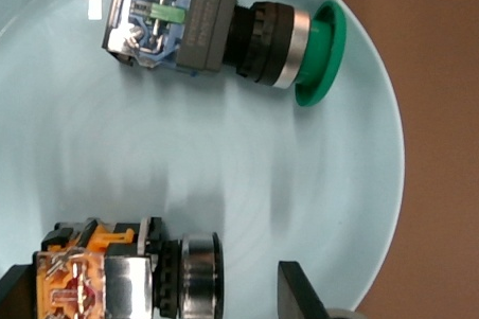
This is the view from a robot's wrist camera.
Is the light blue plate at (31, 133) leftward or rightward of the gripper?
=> Left.
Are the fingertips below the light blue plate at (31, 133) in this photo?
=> Yes.
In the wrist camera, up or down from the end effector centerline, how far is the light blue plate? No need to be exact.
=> 0.06 meters up.
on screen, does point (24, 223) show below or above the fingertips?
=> Above.
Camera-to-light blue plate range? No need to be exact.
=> 0.16 meters.
